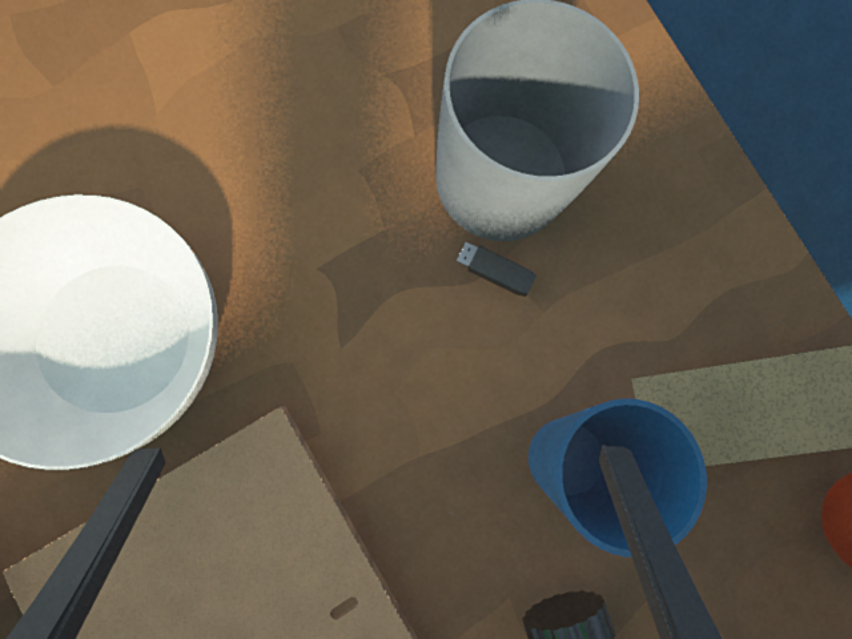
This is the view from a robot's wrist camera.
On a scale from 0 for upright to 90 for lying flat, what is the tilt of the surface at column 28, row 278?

46 deg

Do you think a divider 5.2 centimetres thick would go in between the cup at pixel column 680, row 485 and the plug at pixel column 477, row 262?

yes

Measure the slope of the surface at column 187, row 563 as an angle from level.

0 deg

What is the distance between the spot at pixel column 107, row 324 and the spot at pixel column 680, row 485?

34.2 centimetres

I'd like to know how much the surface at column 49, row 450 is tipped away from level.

65 deg

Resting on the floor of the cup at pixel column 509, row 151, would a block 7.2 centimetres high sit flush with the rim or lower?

yes

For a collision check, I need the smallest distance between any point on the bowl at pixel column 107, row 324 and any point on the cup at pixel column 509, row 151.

14.9 centimetres

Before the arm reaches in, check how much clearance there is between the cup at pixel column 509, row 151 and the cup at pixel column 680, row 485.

10.7 centimetres

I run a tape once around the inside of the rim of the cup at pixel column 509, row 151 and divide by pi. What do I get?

9.2 centimetres

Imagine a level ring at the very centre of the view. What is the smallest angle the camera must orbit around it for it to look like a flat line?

80 deg

